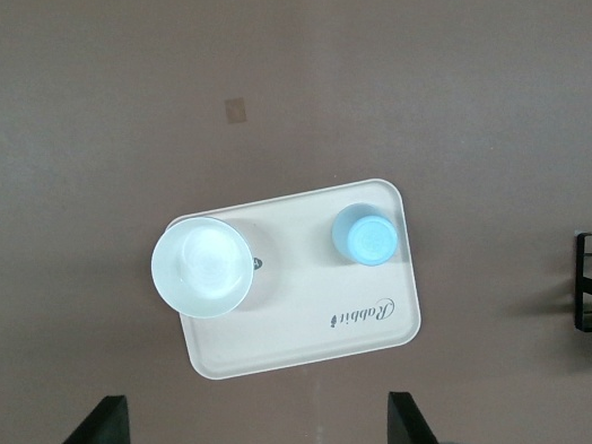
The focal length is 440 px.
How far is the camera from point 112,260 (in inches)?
22.12

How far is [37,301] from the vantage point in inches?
22.22

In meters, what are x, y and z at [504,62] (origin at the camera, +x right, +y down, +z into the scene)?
(0.259, -0.197, 0.551)

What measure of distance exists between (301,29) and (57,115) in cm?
32.3

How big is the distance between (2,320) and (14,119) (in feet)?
0.86

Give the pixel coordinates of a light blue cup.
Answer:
[365,236]

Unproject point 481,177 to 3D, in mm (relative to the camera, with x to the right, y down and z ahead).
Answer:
(237, -56, 563)

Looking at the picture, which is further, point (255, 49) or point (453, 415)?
point (453, 415)

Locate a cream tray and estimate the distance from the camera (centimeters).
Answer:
(296,339), 57.4 centimeters

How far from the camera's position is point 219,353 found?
1.880ft

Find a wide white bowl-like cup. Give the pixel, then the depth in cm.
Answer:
[203, 266], 54.5 cm

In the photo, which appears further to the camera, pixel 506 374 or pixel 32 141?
pixel 506 374

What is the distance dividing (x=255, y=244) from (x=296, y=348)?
14.8cm

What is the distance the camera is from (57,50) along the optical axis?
539 millimetres

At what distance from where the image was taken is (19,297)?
56.3cm

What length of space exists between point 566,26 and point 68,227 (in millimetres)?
674

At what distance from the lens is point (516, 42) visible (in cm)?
54.9

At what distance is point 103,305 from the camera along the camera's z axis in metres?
0.57

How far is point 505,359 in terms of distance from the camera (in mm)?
583
